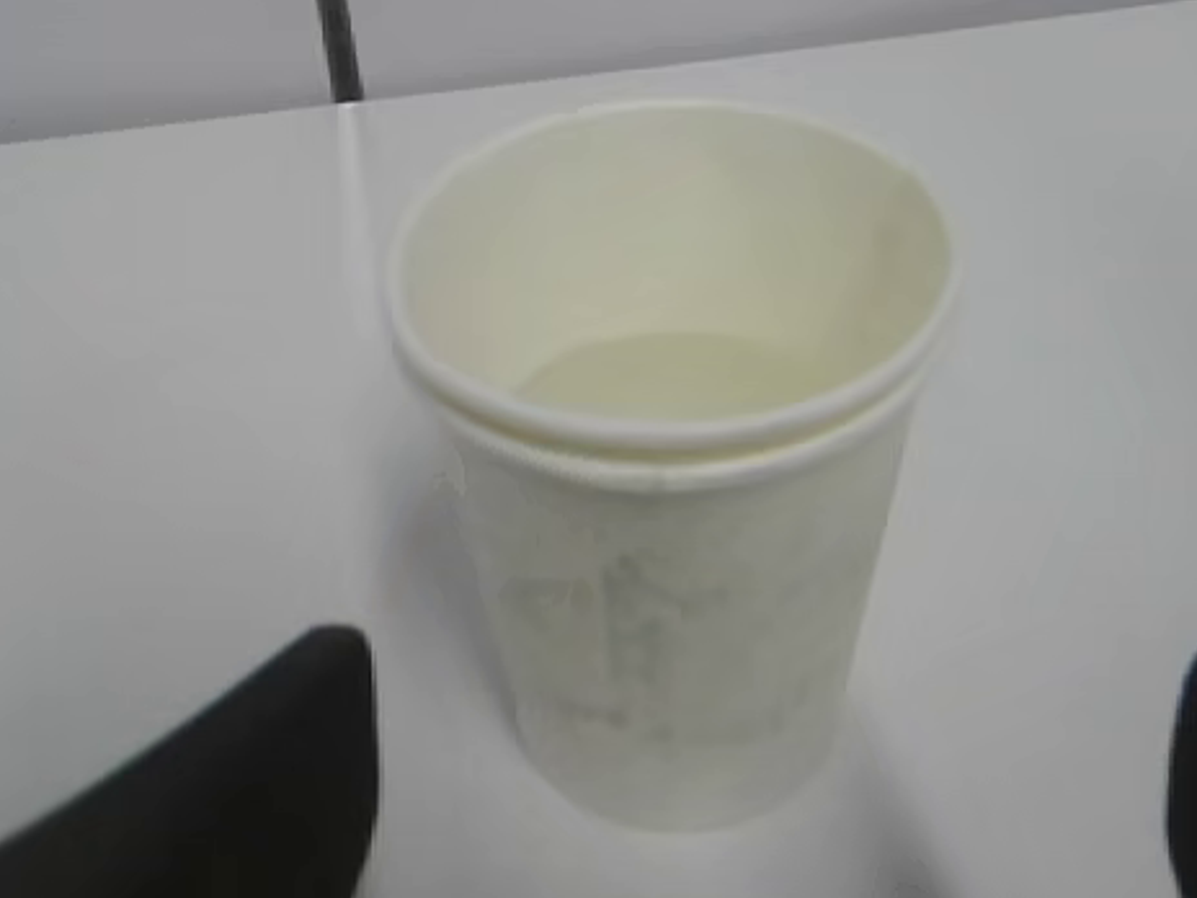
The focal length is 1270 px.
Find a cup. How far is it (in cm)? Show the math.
Position in the image: (669, 310)
Opposite edges: (539, 767), (719, 104)
Span in the image = √((719 - 539)² + (767 - 104)²) = 687 px
Real span ≈ 9.8 cm
Depth = focal length · real span / span in the image = 1270 · 9.8 / 687 = 18.1 cm
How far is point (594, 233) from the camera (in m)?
0.185
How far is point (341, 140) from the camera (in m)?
0.342
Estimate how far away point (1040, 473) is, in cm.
24.5
